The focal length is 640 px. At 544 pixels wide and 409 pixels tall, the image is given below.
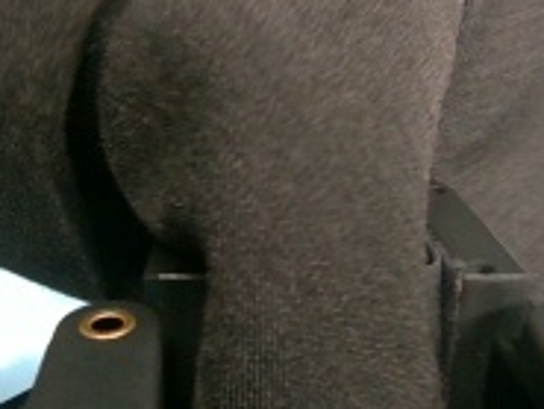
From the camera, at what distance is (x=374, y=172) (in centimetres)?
7.4

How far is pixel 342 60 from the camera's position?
0.247ft

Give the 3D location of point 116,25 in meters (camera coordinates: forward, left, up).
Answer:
(0.073, 0.018, 0.020)

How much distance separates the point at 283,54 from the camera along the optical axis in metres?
0.074

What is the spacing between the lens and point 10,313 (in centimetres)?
23.5

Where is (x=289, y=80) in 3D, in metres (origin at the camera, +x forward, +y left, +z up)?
(0.073, -0.002, 0.014)

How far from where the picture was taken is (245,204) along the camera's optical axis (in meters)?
0.072

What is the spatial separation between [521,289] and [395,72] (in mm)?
32

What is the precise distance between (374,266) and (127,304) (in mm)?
31

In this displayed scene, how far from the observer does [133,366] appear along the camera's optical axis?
0.067m

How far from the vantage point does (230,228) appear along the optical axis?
7.2 cm

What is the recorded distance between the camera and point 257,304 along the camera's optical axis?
0.232 feet

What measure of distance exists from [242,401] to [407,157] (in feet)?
0.111

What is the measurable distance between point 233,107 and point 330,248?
0.063 ft

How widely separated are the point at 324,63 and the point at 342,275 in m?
0.024

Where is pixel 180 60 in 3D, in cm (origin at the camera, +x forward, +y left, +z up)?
(7.2, 1.0, 1.6)

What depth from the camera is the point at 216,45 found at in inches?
2.84

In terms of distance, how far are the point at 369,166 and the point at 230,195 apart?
1.6cm
